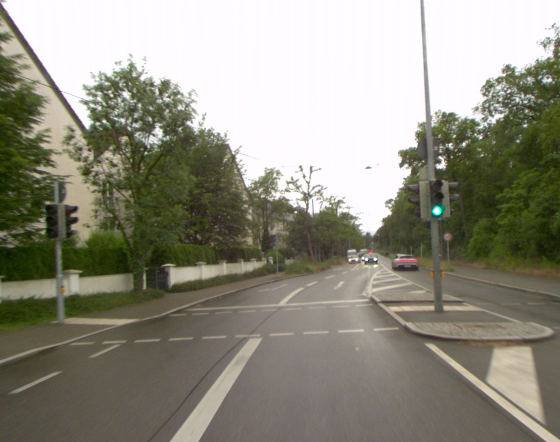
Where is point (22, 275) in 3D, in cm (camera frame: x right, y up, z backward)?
(-782, -169, -1294)

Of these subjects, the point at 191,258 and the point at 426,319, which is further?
the point at 191,258

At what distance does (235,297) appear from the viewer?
18.4 metres

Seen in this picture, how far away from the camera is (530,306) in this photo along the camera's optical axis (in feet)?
38.5

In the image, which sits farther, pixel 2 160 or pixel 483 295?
pixel 483 295

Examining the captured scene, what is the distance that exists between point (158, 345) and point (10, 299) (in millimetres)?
6259

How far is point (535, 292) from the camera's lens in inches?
577

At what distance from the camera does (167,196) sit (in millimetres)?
17299

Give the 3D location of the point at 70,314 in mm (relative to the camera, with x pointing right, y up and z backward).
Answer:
(-6495, -2945, -13048)

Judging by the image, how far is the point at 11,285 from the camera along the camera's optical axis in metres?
12.6

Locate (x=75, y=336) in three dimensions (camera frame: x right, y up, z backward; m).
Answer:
(-4.90, -2.81, -10.04)

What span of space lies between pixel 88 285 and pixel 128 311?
6.18ft

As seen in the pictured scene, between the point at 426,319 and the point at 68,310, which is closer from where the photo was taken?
the point at 426,319

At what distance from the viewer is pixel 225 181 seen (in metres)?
28.6

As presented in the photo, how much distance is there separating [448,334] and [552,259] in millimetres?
23924

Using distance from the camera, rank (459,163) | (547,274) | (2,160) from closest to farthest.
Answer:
(2,160), (547,274), (459,163)

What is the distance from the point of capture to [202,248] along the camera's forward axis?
25848 millimetres

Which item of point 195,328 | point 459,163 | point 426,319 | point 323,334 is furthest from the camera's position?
point 459,163

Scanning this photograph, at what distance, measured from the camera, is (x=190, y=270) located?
2269 cm

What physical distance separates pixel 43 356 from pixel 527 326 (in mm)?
9897

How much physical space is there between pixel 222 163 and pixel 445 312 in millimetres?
22305

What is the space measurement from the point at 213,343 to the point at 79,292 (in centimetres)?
798

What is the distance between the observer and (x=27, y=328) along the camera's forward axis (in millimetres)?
11100
